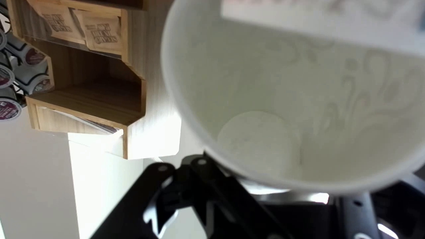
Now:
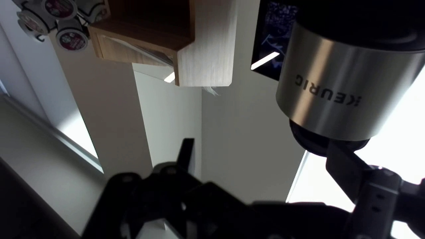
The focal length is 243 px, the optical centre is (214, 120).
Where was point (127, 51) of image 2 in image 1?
[69, 121]
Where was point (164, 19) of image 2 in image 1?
[112, 92]
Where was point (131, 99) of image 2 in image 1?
[61, 168]
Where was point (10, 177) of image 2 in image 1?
out of view
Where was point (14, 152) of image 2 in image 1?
out of view
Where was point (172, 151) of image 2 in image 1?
hidden
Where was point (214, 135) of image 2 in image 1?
hidden
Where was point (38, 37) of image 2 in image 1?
out of view
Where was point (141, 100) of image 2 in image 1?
[74, 169]
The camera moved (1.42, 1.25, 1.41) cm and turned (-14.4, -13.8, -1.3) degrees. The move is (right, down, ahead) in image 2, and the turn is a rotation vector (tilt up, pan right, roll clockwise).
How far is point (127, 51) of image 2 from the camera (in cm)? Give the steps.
Match in image 1: (69, 121)
Lens distortion: small
Without the rotation = (69, 121) rotated by (14.4, 13.8, 1.3) degrees = (137, 59)
Disparity in x = 137 − 127 = 10 px
Pixels from centre = 137 − 214 = -77 px
Depth = (focal length × move right − pixels from centre × move ahead) / disparity = (243 × 1.42 − (-77) × 1.41) / 10 = (345.06 − (-108.57)) / 10 = 453.63 / 10 = 45.4 cm
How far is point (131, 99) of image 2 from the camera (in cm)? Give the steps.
Match in image 1: (61, 168)
Lens distortion: small
Without the rotation = (61, 168) rotated by (14.4, 13.8, 1.3) degrees = (135, 102)
Disparity in x = 135 − 131 = 4 px, too small to triangulate
Depth ≈ 111.0 cm
